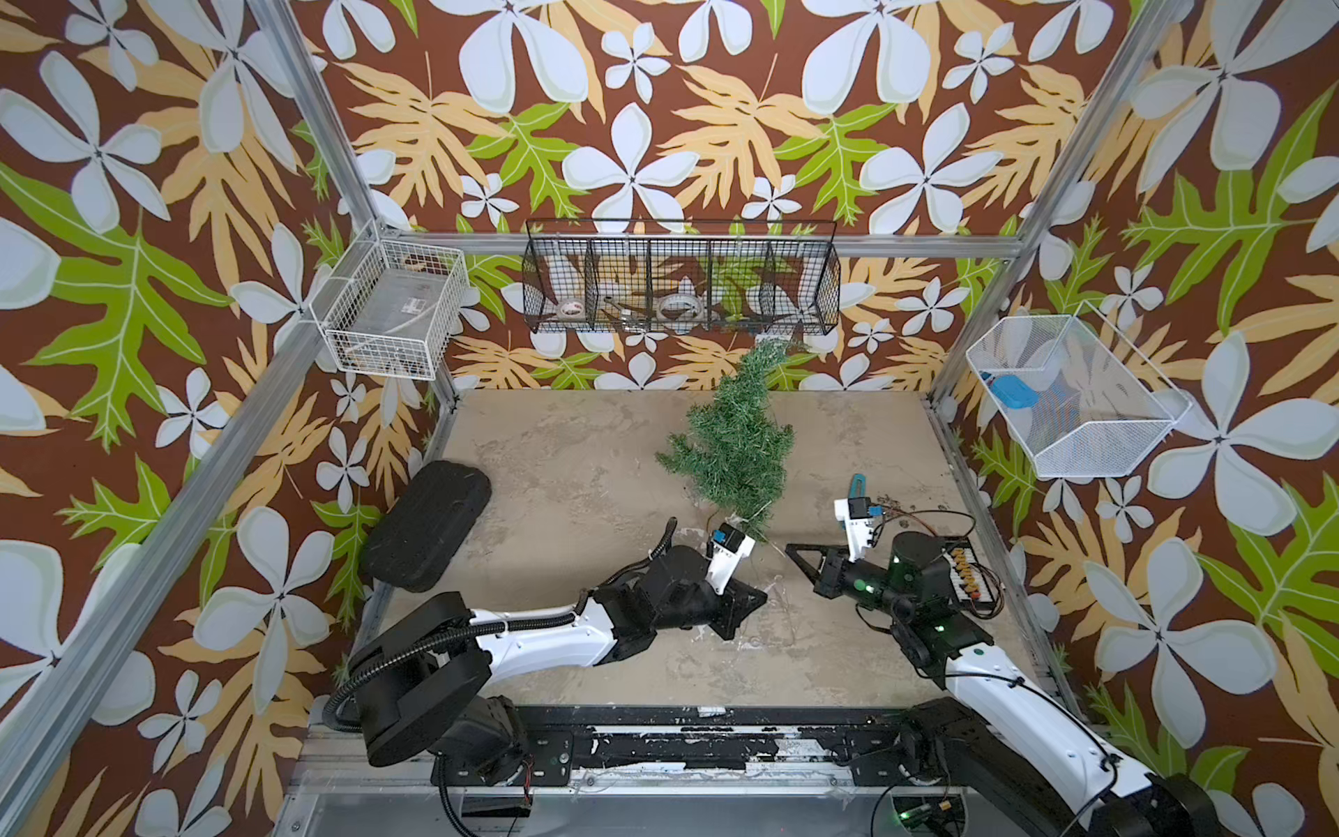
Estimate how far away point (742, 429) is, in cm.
72.3
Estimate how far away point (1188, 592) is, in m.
0.651
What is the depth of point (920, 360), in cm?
120.3
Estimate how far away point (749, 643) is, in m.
0.865
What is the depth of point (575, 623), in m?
0.556
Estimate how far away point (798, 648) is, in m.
0.866
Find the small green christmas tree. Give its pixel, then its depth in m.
(734, 449), 0.790 m
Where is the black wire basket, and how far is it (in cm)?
(667, 275), 98.6 cm
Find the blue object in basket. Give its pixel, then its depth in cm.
(1016, 393), 87.4 cm
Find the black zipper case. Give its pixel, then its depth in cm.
(432, 511), 95.6 cm
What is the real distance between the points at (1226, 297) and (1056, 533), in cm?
43.2
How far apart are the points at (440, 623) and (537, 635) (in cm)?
9.8
